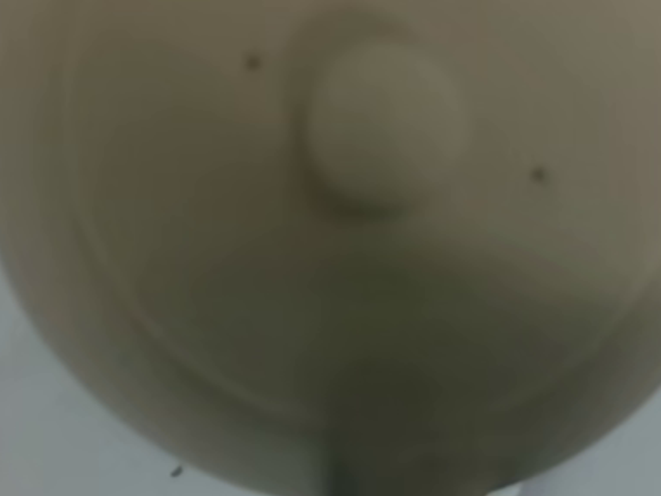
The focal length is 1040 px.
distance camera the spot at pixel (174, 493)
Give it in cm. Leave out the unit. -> 31.7
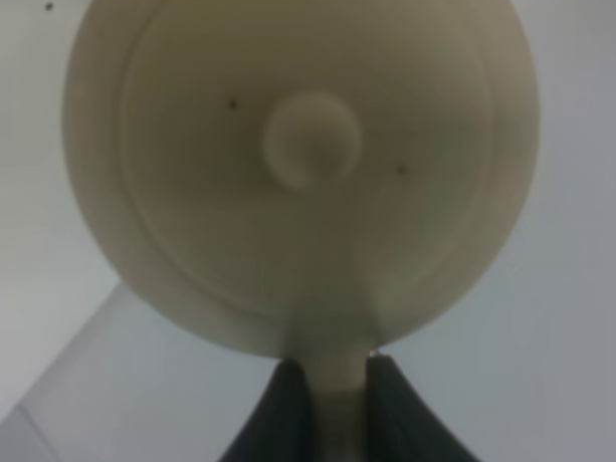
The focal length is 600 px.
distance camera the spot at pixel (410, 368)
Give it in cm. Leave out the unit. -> 39.8
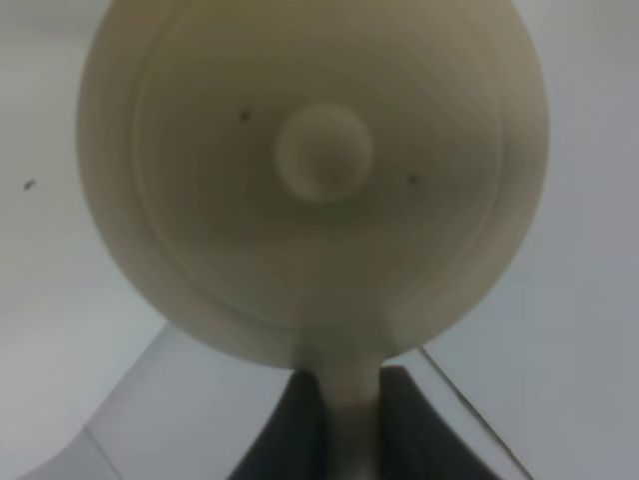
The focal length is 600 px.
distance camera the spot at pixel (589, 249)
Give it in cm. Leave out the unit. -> 34.2
